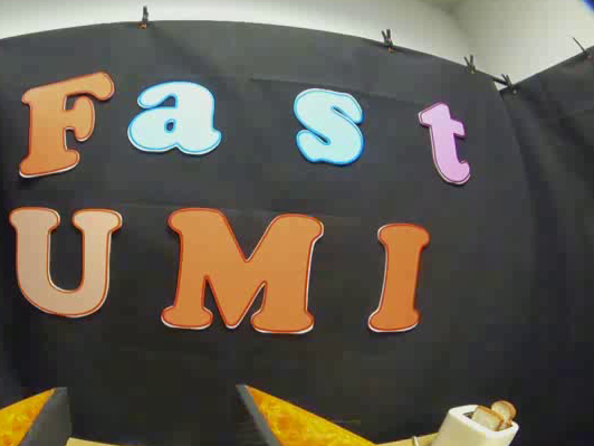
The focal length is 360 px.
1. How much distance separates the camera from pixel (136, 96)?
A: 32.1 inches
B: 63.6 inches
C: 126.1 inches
A: 32.1 inches
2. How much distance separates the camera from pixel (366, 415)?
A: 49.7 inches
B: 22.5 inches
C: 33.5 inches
C: 33.5 inches
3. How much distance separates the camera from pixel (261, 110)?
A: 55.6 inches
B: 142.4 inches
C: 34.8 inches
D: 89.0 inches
C: 34.8 inches
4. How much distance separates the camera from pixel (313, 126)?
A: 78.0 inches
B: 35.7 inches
B: 35.7 inches
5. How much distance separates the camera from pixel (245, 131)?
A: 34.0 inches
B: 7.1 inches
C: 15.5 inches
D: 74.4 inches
A: 34.0 inches
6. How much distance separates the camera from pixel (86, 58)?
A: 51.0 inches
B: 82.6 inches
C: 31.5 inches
C: 31.5 inches
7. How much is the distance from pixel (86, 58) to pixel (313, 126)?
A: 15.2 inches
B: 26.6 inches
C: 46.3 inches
B: 26.6 inches
